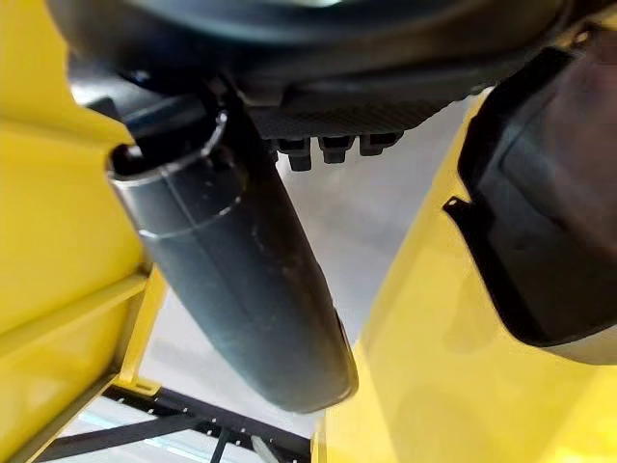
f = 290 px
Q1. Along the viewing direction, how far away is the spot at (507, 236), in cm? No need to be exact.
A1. Approximately 17 centimeters.

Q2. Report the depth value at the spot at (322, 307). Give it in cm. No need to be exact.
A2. Approximately 7 centimeters.

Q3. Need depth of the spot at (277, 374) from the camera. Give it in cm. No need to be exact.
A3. Approximately 7 centimeters.

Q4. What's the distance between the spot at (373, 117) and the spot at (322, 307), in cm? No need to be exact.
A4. Approximately 5 centimeters.

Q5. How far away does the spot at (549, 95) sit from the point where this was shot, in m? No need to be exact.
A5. Approximately 0.16 meters.

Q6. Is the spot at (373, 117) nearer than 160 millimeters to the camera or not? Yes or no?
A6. Yes.

